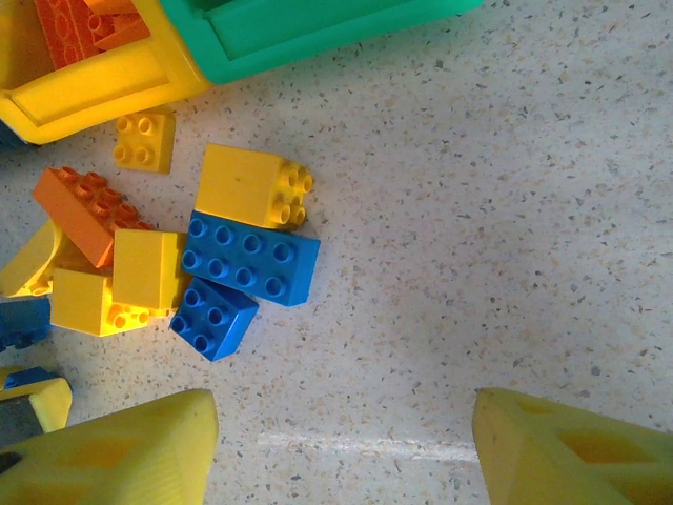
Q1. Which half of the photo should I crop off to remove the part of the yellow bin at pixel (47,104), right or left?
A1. left

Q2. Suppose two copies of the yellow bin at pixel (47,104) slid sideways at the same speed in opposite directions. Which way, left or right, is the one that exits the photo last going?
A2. right

